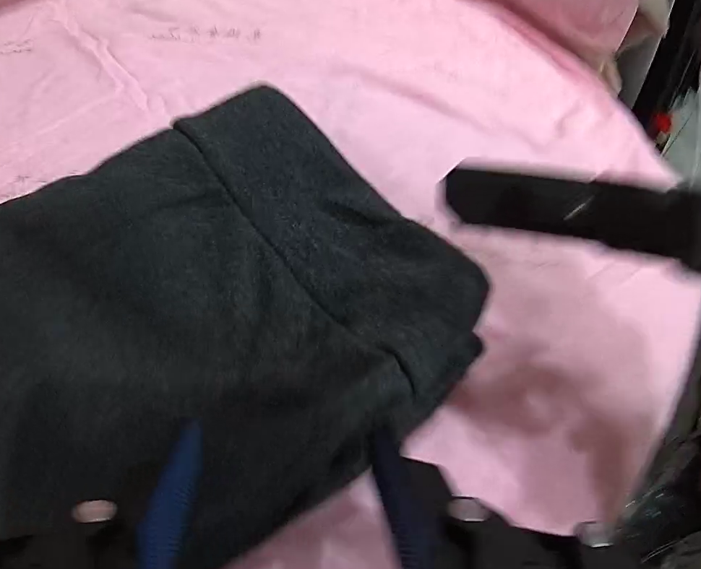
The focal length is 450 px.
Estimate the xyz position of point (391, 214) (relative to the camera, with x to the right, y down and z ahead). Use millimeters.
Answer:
(15, -25, 157)

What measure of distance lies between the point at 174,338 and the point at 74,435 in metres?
0.044

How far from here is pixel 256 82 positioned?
286 millimetres

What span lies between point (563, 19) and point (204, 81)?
504 mm

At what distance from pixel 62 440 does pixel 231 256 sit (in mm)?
80

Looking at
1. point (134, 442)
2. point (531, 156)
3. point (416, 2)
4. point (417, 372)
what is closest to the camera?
point (134, 442)

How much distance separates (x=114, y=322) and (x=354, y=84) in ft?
0.842

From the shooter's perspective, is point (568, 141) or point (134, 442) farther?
point (568, 141)

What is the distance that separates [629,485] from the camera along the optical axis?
16.3 cm

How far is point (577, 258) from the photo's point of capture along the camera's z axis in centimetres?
24.1

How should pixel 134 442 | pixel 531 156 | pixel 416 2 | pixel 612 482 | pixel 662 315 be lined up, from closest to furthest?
pixel 134 442 → pixel 612 482 → pixel 662 315 → pixel 531 156 → pixel 416 2

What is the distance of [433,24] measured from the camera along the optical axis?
43.0 cm

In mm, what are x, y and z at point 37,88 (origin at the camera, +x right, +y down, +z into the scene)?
(-223, -154, 248)

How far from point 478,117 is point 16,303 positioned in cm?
32.3

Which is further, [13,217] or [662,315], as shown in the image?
[662,315]

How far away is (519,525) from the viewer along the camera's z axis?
14.5cm

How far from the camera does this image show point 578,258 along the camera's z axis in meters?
0.242

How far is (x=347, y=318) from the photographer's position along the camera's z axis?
0.137 m

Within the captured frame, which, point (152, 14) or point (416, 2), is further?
point (416, 2)

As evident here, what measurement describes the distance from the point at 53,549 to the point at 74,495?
58 millimetres

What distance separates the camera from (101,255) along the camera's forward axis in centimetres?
13.5

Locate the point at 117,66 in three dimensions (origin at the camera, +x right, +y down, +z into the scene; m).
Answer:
(-0.167, -0.170, 0.275)

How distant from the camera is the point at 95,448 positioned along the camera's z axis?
0.108 m
